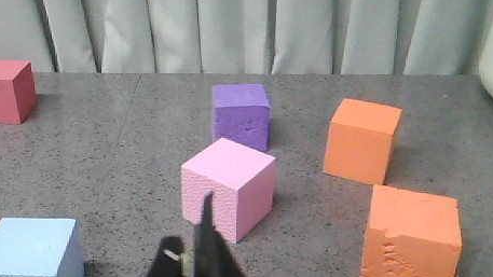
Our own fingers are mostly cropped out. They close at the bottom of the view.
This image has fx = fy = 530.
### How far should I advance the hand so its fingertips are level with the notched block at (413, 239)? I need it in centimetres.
23.6

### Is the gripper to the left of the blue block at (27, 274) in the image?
No

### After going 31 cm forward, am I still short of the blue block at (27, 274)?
No

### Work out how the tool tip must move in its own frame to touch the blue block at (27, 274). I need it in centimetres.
left 10.9 / down 14.6 / forward 20.4

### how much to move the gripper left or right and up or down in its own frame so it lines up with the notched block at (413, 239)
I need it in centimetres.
right 16.1 / down 13.8

